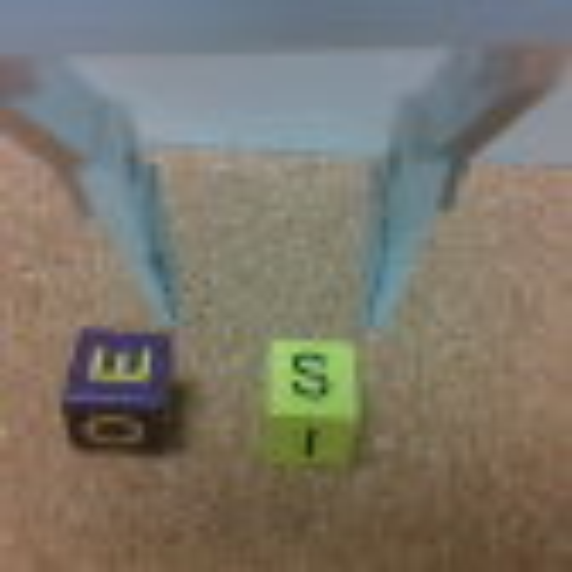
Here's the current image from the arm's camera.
Is the spot at pixel (51, 371) nearer than 60 centimeters to the camera or not? Return JSON.
Answer:
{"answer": true}
Is the spot at pixel (166, 98) nearer than 20 centimeters to the camera or not? Return JSON.
Answer:
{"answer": false}
Is the spot at pixel (187, 364) nearer than 50 centimeters to the camera or not? Return JSON.
Answer:
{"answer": true}
Is the spot at pixel (350, 452) nearer than 14 centimeters to the camera or not? Return JSON.
Answer:
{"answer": false}
Is the spot at pixel (296, 405) nearer than 35 centimeters to the camera or not? Return JSON.
Answer:
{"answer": true}
